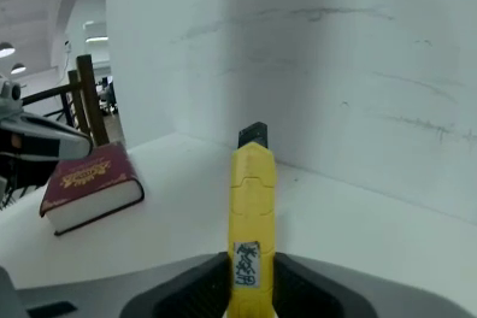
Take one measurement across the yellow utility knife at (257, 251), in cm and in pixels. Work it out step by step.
Real size ≈ 2.8 cm
Edge pixels: (228, 253), (274, 251)
Size in pixels = √((274 − 228)² + (253 − 251)²) = 46 px
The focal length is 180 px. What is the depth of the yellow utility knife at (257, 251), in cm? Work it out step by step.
Distance from the camera = focal length × real size ÷ size in pixels = 180 × 2.8 ÷ 46 = 11.0 cm
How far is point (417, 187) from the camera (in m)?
0.25
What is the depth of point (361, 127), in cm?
27.2
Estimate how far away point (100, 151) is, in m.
0.34
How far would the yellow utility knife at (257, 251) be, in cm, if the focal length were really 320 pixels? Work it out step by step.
Distance from the camera = focal length × real size ÷ size in pixels = 320 × 2.8 ÷ 46 = 19.5 cm
